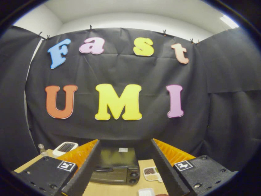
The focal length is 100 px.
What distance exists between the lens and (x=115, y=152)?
18.48 inches

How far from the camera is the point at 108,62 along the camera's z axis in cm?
75.1

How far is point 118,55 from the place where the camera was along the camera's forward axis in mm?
765

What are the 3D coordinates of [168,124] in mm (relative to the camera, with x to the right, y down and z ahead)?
(310, 237, 733)

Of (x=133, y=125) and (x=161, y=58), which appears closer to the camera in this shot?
(x=133, y=125)

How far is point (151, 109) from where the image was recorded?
744 mm

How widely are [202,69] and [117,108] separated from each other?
0.995 meters

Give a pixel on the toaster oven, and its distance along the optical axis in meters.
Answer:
[115, 169], 0.303 meters

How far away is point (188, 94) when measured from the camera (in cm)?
77.9

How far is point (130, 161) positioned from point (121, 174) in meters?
0.104

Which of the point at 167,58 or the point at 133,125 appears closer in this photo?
the point at 133,125

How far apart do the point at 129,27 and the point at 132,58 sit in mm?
468

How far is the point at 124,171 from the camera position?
296 millimetres

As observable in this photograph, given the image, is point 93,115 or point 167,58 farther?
point 167,58

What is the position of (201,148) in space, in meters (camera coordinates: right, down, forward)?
(0.788, 0.626, 0.728)

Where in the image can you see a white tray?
(145, 195)

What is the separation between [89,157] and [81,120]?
26.84 inches

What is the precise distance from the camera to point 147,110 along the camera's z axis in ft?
2.431

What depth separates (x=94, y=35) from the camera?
2.441ft

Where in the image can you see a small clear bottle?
[42,149]
